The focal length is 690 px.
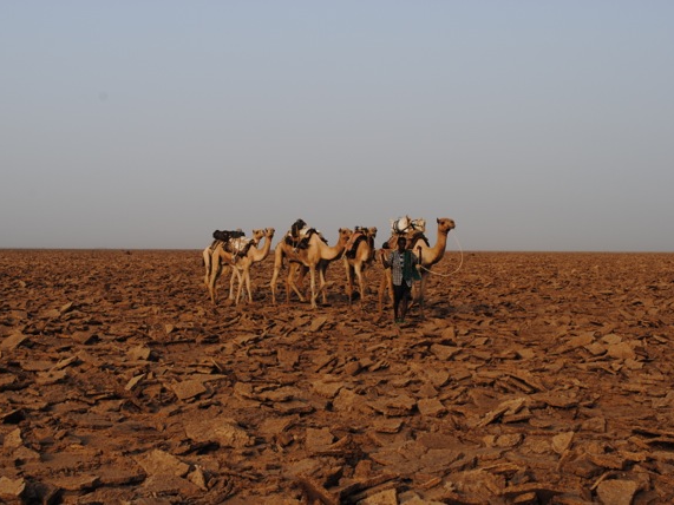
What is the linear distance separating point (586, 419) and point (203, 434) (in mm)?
4631

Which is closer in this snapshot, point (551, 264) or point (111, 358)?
point (111, 358)

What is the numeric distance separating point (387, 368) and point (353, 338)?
9.09 ft

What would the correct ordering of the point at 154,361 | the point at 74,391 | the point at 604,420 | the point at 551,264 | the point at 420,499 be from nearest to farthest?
the point at 420,499 < the point at 604,420 < the point at 74,391 < the point at 154,361 < the point at 551,264

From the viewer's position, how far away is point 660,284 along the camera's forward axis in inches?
998

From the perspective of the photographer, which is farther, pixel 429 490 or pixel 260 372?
pixel 260 372

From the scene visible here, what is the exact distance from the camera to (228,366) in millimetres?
11608

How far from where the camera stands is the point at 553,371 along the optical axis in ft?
36.4

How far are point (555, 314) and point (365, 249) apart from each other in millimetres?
5079

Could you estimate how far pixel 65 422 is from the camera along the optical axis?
823 cm

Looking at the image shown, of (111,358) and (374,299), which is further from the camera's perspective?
(374,299)

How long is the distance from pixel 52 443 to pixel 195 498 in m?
2.34

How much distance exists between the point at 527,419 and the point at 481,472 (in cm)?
220

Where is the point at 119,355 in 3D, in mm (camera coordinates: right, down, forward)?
(-3876, 1844, 12262)

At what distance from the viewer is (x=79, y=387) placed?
1000 cm

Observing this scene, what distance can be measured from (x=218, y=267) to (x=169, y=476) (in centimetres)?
1421

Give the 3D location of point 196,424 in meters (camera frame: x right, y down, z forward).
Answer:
(-1.64, 2.01, 8.03)

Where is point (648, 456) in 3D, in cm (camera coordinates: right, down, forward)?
(310, 203, 684)

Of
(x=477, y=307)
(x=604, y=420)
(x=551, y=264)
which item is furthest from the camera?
(x=551, y=264)

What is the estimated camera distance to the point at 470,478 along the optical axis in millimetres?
6251

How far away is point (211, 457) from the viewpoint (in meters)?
7.04

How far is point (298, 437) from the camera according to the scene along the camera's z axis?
7718 mm

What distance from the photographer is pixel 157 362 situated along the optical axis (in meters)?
11.7
